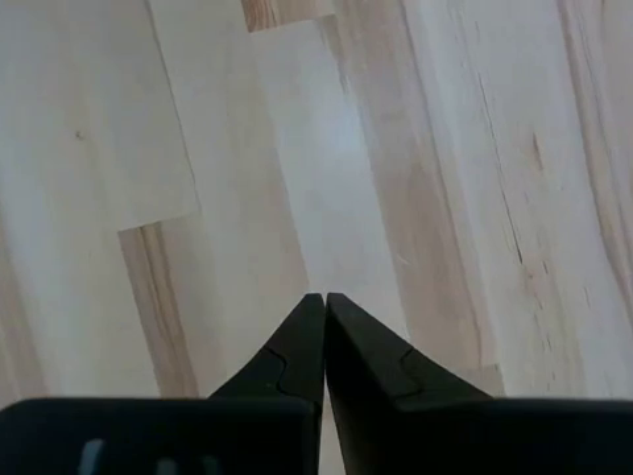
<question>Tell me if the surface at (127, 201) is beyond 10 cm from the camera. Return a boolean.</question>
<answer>True</answer>
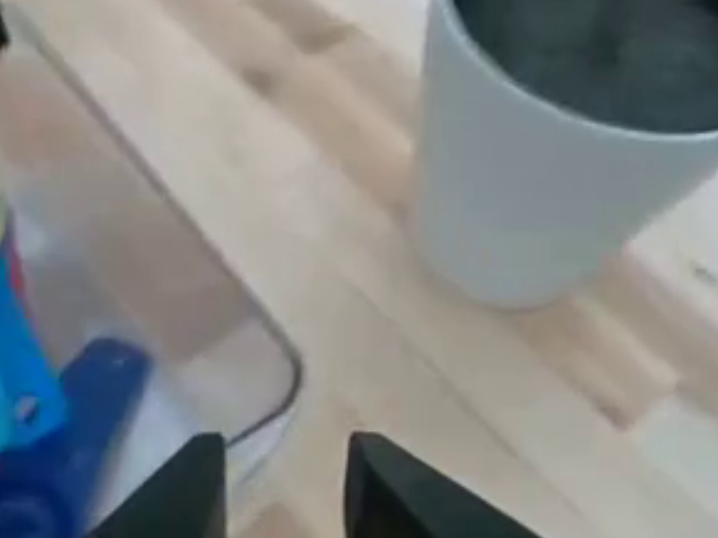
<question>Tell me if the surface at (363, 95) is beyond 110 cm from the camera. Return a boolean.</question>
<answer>False</answer>
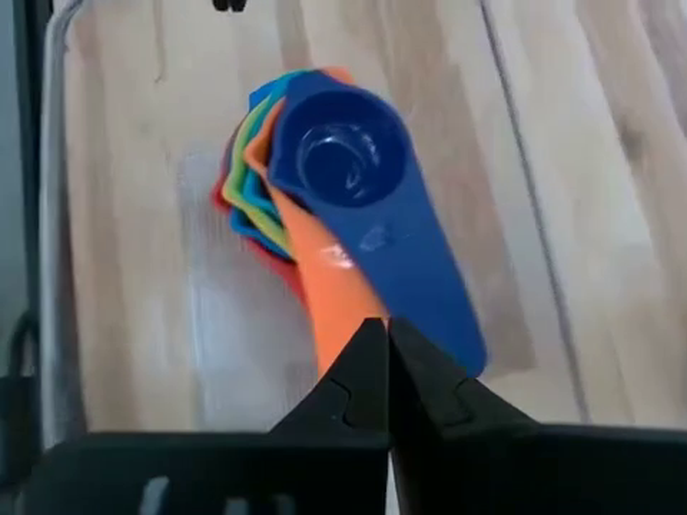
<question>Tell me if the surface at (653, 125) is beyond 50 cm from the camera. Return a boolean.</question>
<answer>False</answer>
